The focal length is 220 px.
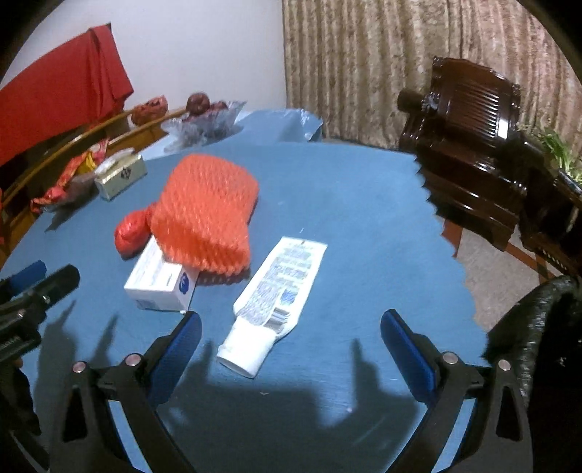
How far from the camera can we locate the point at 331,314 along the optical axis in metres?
0.161

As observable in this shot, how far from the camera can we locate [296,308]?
15.9 cm

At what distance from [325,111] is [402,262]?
2301 millimetres

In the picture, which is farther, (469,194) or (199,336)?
(469,194)

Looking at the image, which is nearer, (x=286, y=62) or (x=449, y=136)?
(x=449, y=136)

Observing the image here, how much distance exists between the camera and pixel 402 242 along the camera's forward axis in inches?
8.30

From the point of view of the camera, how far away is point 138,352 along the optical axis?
5.48 inches

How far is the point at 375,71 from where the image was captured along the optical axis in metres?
1.415

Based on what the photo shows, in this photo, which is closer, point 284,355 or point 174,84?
point 284,355

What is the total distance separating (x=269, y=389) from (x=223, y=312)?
72mm

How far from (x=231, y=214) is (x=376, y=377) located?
0.181m

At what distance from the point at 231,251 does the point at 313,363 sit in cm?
10.0

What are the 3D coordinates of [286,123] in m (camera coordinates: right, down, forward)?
(-0.015, -0.404, 0.645)

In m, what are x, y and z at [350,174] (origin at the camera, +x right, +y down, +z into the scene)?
(0.089, -0.109, 0.313)

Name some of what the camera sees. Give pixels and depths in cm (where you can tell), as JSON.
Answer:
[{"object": "flattened white tube", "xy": [276, 298], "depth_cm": 16.3}, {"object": "white carton", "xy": [160, 278], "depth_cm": 15.5}, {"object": "crumpled red plastic bag", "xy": [132, 230], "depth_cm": 20.8}, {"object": "orange foam fruit net", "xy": [209, 215]}]

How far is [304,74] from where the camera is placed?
1.837 metres

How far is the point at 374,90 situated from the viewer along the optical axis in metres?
1.551

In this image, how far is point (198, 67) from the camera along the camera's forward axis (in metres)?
1.257
